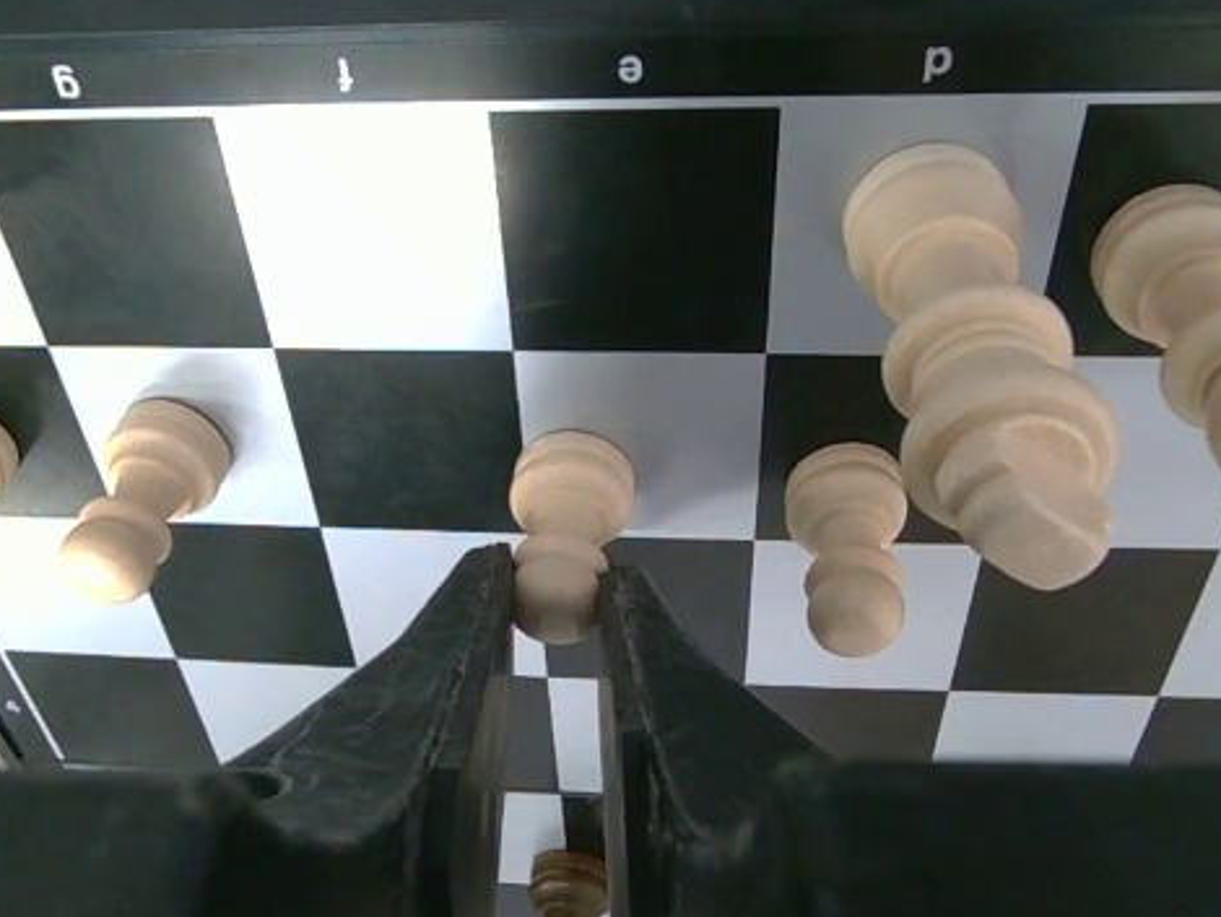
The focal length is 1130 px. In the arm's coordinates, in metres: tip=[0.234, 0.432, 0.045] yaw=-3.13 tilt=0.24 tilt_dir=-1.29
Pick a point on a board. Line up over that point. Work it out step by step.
Board: pixel (435, 232)
Going straight down, the gripper lands at: (552, 572)
Gap right in the image ≈ -0.015 m
Gap up in the image ≈ 0.043 m
Image right, in the arm's axes = (cos(yaw), sin(yaw)) = (cos(-3.13), sin(-3.13)) = (-1.000, -0.012)
Image up, in the arm's axes = (-sin(yaw), cos(yaw)) = (0.012, -1.000)
Move = gap right * image right + gap up * image up = -0.015 * (-1.000, -0.012) + 0.043 * (0.012, -1.000) = (0.016, -0.043) m
Target = tip + move = (0.234, 0.432) + (0.016, -0.043) = (0.250, 0.389) m
Distance to move = sqrt(0.016^2 + (-0.043)^2) = 0.046 m
Already lined up (within 0.02 m)? 0.046 >= 0.02, so no
